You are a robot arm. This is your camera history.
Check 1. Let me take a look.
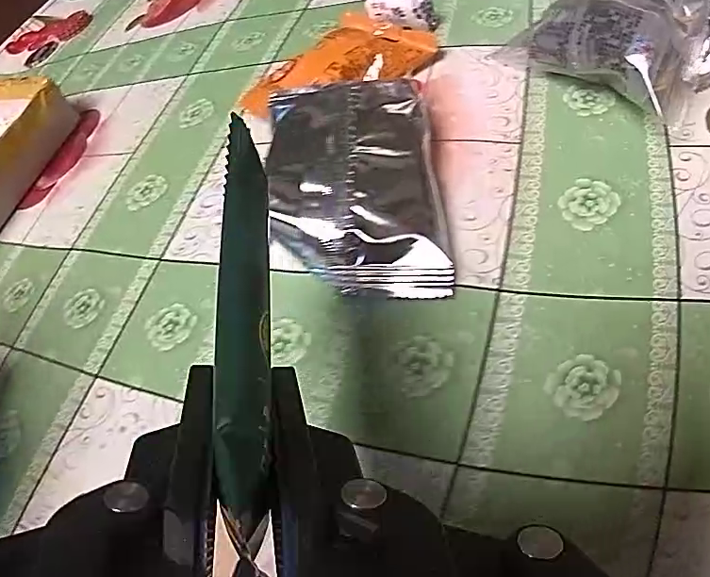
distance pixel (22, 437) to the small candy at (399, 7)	26.3 cm
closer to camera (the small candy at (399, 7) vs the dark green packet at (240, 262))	The dark green packet
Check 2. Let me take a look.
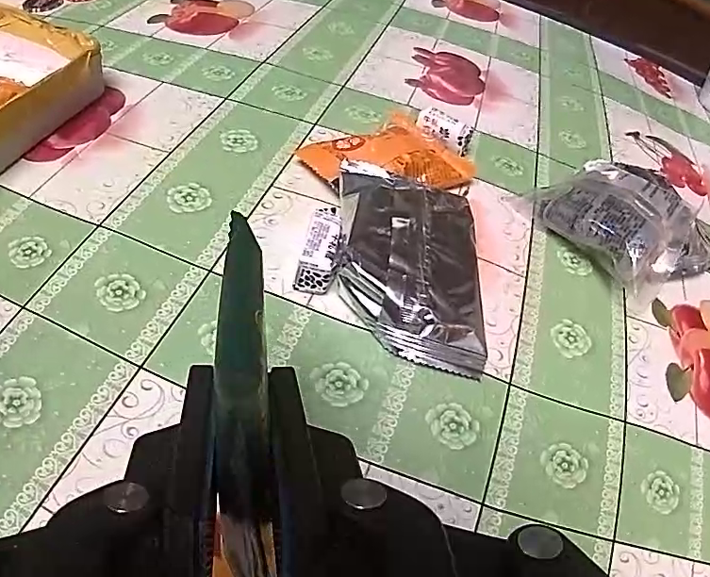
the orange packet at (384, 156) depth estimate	29.7 cm
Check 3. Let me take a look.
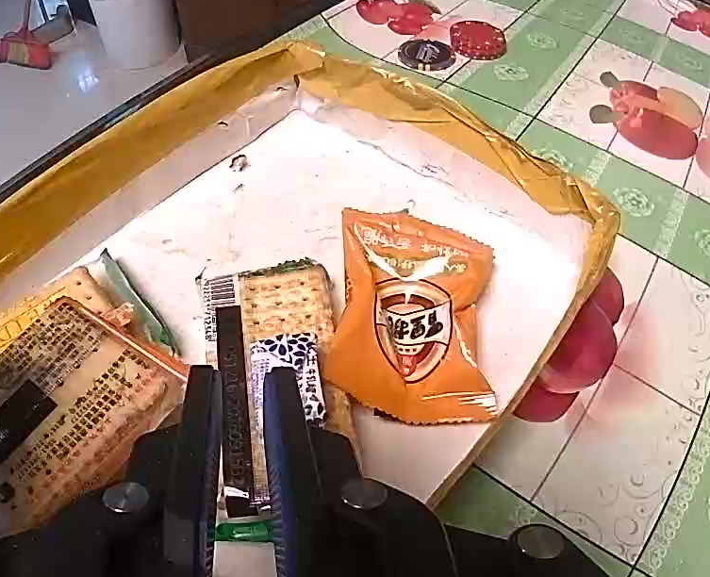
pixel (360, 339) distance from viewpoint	19.5 cm
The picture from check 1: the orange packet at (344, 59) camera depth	24.6 cm
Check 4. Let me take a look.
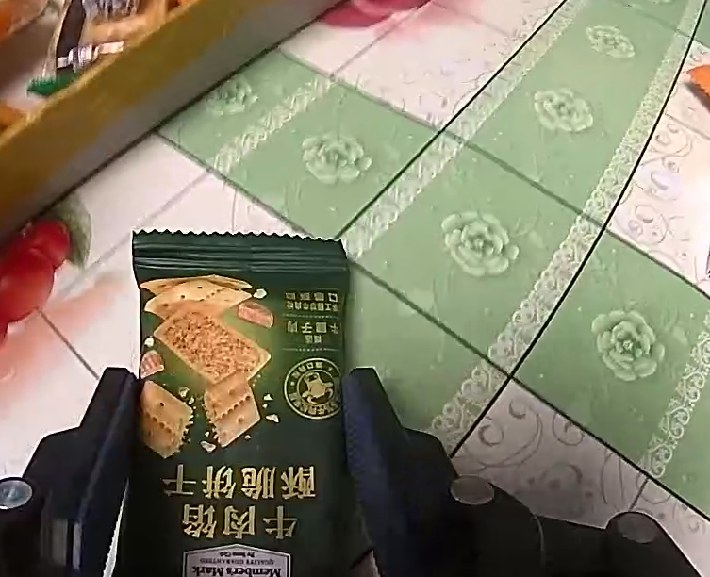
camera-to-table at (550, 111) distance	18.9 cm
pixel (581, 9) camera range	22.4 cm
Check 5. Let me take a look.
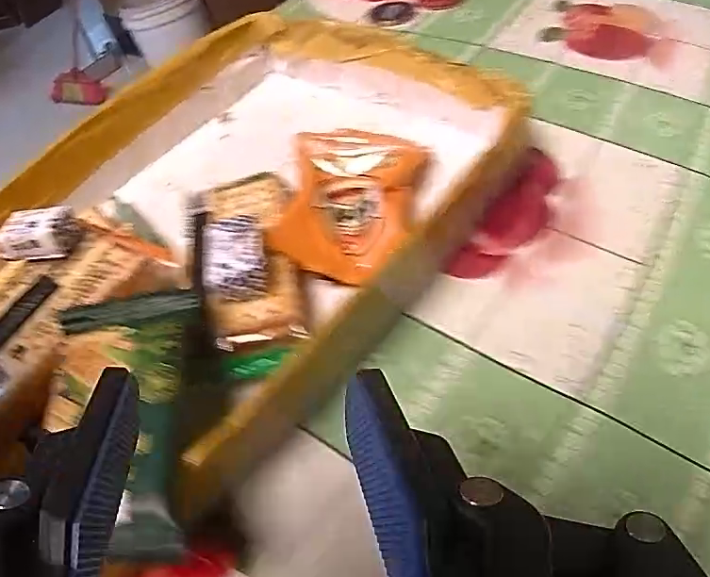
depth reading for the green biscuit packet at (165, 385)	16.5 cm
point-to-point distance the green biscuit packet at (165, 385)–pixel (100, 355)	2.9 cm
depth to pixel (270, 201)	24.6 cm
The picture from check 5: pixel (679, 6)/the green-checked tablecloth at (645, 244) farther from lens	Pixel (679, 6)
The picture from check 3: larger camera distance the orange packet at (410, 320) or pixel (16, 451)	The orange packet at (410, 320)
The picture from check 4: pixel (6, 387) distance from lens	13.3 cm
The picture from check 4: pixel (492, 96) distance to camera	19.1 cm
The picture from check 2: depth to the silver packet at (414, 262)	24.7 cm
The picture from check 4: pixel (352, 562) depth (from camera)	11.5 cm
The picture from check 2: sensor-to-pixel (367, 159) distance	29.6 cm
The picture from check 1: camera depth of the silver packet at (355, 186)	19.6 cm
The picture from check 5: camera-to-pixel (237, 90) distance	33.0 cm
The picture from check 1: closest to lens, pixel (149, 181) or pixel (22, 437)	Pixel (22, 437)
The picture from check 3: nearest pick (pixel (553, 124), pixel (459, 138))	Pixel (459, 138)
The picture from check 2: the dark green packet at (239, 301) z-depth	11.7 cm
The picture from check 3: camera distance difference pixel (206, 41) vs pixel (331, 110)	131.7 cm
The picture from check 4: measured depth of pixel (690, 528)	11.9 cm
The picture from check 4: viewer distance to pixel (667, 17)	22.6 cm
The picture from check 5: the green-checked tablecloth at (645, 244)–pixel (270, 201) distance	16.2 cm
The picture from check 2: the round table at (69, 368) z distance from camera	20.3 cm
